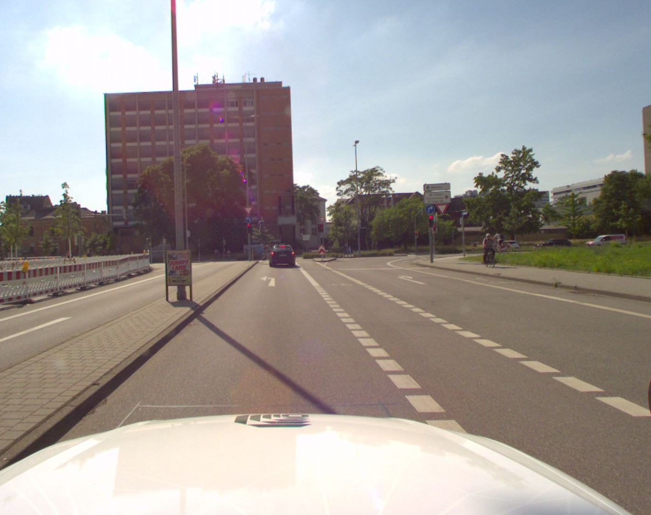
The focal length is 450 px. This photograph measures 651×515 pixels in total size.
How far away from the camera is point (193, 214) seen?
74025mm

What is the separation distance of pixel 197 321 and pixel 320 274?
543 inches

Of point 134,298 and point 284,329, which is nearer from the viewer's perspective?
point 284,329

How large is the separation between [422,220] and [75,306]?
5894cm

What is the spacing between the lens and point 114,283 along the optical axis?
19.6 meters

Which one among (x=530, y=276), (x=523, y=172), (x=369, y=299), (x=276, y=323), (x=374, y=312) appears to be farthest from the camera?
(x=523, y=172)

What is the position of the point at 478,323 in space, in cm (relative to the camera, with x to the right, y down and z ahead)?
(277, 120, 893)

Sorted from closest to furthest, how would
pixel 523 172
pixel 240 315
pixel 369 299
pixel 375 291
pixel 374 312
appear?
1. pixel 240 315
2. pixel 374 312
3. pixel 369 299
4. pixel 375 291
5. pixel 523 172

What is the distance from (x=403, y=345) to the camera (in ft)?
22.9

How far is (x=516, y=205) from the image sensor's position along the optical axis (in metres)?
72.3

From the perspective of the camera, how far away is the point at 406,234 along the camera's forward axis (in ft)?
265

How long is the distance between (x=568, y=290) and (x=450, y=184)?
17309 millimetres

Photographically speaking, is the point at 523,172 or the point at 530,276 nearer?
the point at 530,276

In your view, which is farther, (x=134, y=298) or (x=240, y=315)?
(x=134, y=298)

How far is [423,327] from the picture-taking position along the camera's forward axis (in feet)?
28.1

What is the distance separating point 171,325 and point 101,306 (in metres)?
4.88

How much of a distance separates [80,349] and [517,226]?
6500 cm

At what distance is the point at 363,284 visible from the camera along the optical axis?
17.2m

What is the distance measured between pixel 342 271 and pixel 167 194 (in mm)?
55152

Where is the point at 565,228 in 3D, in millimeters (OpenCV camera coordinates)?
(41236, -5131, 85797)

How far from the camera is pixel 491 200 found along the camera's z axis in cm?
7369

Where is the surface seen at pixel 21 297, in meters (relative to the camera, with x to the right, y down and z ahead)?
(-9.45, 1.25, 13.00)

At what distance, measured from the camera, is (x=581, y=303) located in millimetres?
12035
